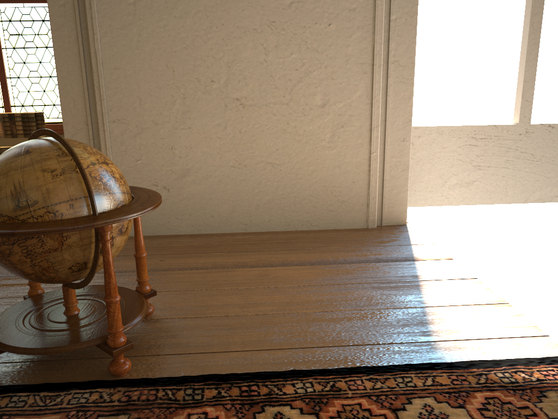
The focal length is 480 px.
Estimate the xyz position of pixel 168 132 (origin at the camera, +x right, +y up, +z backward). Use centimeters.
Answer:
(-126, 98, -548)

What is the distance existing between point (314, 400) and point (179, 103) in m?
3.84

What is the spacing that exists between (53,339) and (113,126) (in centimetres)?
315

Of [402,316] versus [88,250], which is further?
[402,316]

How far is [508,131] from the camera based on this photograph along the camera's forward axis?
677cm

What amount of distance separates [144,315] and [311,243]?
2539 mm

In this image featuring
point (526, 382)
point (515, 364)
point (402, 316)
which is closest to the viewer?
point (526, 382)

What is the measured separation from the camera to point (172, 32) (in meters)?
5.21

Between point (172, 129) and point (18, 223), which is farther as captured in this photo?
point (172, 129)

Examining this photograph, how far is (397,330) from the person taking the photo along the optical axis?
3.40 m

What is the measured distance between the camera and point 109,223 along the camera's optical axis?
262 cm

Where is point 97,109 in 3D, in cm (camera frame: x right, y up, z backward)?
(-201, 121, -536)

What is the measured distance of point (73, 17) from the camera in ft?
17.0

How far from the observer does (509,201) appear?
23.1 feet

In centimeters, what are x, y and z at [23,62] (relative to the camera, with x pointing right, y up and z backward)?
(-323, 198, -610)

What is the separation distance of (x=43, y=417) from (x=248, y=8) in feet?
14.3

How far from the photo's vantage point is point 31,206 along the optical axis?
259 centimetres

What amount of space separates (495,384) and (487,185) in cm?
481

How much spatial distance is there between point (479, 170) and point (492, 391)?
15.9 feet

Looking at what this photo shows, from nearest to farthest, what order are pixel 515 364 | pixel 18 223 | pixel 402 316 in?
pixel 18 223 → pixel 515 364 → pixel 402 316

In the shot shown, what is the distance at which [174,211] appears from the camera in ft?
18.7

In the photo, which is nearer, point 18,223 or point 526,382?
point 18,223

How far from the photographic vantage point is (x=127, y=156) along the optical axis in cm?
552
